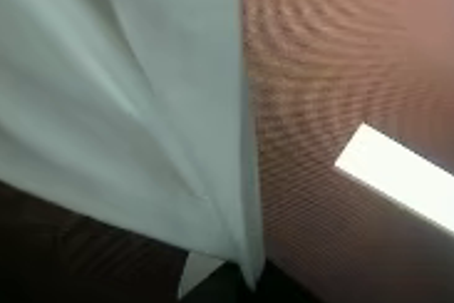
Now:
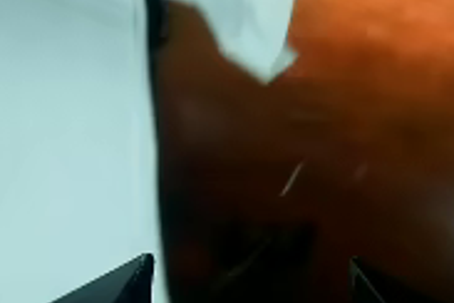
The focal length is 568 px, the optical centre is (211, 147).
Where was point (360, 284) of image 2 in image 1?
on the gripper
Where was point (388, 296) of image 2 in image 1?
on the gripper
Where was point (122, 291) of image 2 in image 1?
on the gripper
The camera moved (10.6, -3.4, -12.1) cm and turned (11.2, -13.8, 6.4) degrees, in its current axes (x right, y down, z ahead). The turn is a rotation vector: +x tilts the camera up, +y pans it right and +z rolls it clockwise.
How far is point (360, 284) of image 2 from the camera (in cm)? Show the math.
Same point in image 1: it moves with the camera, so can't triangulate
Estimated depth ≈ 14.8 cm
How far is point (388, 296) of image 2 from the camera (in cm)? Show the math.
Same point in image 1: it moves with the camera, so can't triangulate
Estimated depth ≈ 13.1 cm
